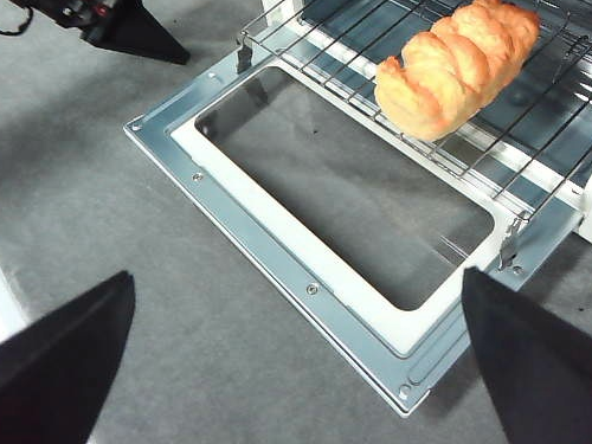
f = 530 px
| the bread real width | 5.7 cm |
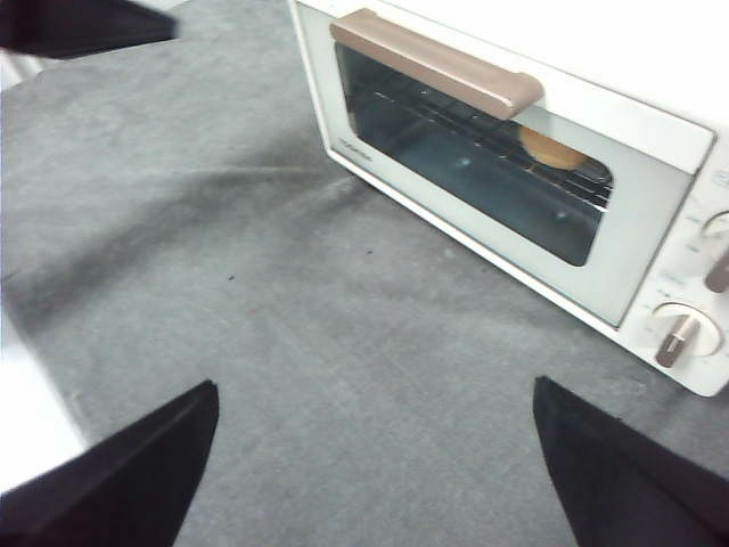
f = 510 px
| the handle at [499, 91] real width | 2.3 cm |
